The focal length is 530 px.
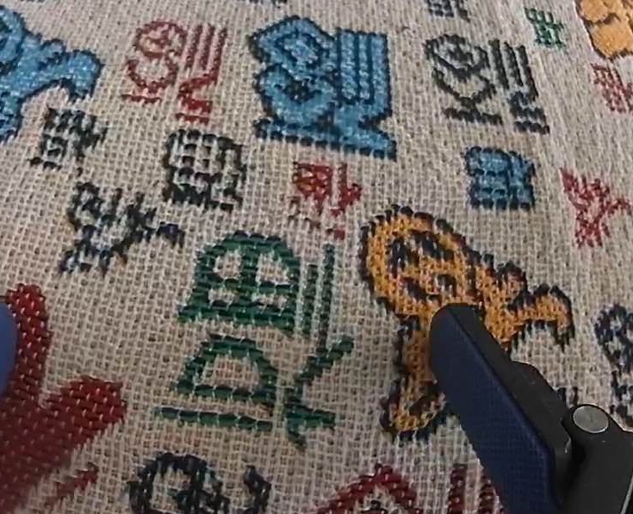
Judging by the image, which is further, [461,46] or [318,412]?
[461,46]

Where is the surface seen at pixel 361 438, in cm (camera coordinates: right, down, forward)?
(1.1, 4.1, 11.6)

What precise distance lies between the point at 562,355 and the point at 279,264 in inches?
3.15

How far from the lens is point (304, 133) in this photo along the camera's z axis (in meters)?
0.144

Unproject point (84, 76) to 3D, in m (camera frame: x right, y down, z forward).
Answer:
(-0.068, -0.053, 0.140)

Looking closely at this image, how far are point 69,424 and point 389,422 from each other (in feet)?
0.234

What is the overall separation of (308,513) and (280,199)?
0.077 meters

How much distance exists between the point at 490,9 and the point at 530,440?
0.525 ft

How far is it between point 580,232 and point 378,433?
85mm

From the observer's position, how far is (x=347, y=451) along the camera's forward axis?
0.115m

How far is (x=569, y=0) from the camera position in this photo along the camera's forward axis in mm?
193

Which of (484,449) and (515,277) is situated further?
(515,277)

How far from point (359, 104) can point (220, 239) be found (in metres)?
0.059

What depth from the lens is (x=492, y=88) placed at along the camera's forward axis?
164 mm

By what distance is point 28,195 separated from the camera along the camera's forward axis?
122 millimetres

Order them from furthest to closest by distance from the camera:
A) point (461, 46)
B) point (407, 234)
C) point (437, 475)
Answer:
point (461, 46) > point (407, 234) > point (437, 475)

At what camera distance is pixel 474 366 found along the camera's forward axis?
0.332 feet

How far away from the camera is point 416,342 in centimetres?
12.7

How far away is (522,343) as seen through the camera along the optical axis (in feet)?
0.430

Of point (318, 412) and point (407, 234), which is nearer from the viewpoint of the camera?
point (318, 412)

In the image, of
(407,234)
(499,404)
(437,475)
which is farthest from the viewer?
(407,234)

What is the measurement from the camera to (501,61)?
16.9 cm

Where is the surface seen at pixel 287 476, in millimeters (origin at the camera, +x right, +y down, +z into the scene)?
(-5, 49, 110)
